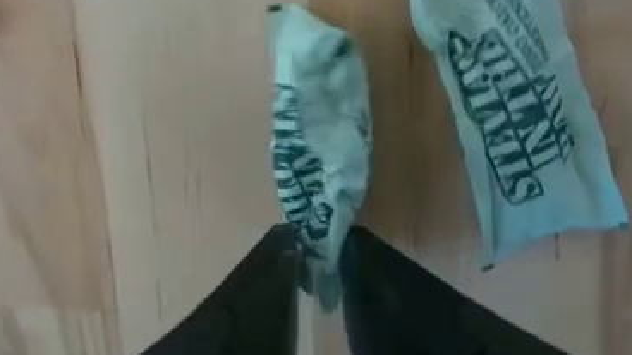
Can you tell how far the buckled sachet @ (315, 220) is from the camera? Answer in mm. It's about 100 mm away.
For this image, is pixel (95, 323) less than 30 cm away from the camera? yes
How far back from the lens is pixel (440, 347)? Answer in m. Depth: 0.064 m.
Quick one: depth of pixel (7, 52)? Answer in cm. It's roughly 10.8 cm from the lens.
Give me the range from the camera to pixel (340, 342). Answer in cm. I'd estimate 12.6 cm.
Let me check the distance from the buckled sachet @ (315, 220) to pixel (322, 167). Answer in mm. The distance is about 10 mm.
